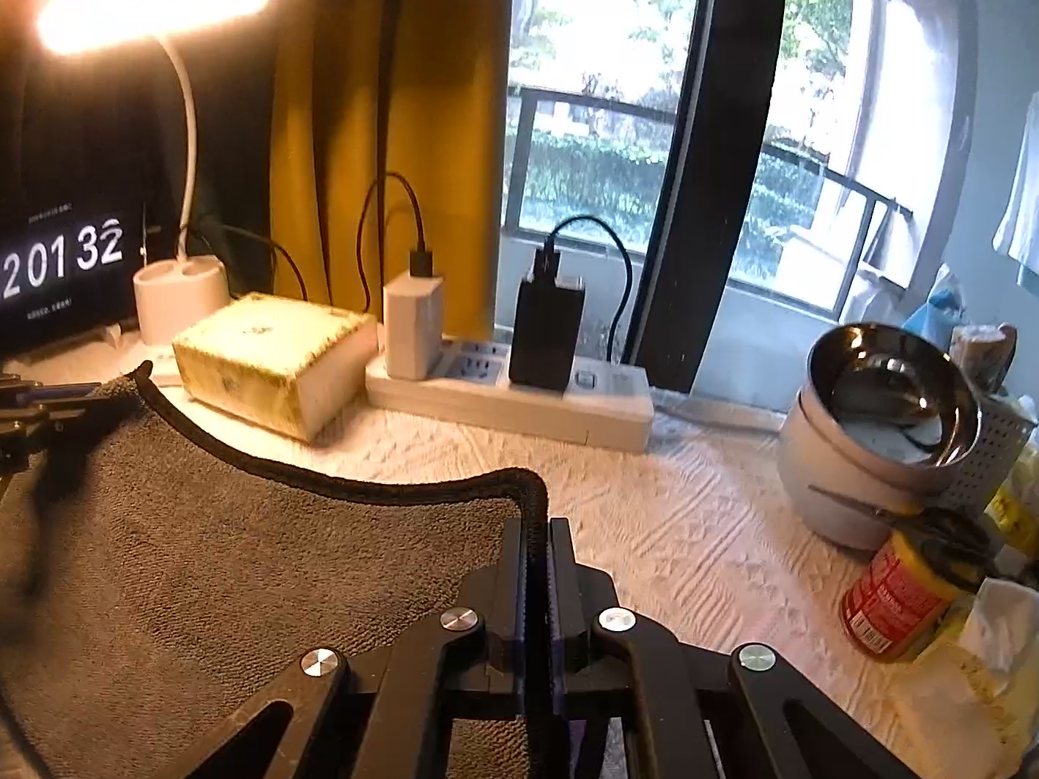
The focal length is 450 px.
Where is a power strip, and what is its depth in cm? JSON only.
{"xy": [606, 406], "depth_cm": 28.0}
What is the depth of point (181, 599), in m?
0.133
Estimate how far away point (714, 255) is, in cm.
37.3
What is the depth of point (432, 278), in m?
0.271
